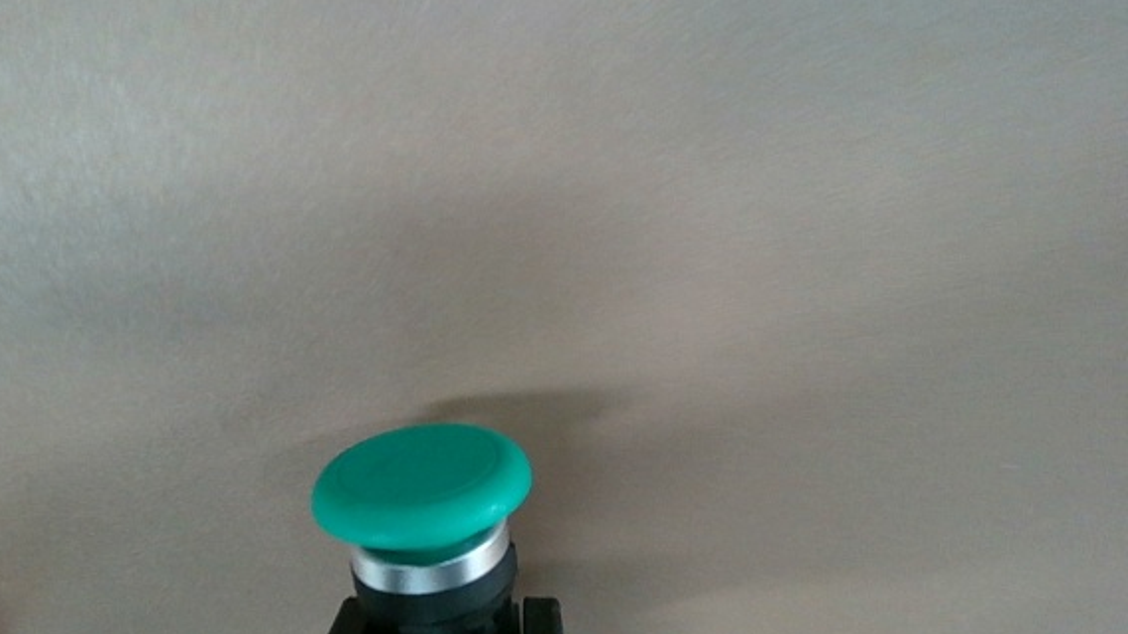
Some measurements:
- How wide do my fingers need to spread to hold the green-capped button at (x=421, y=488) (centimeters)? No need to be exact. Tell me briefly.
- 4 centimeters, roughly.
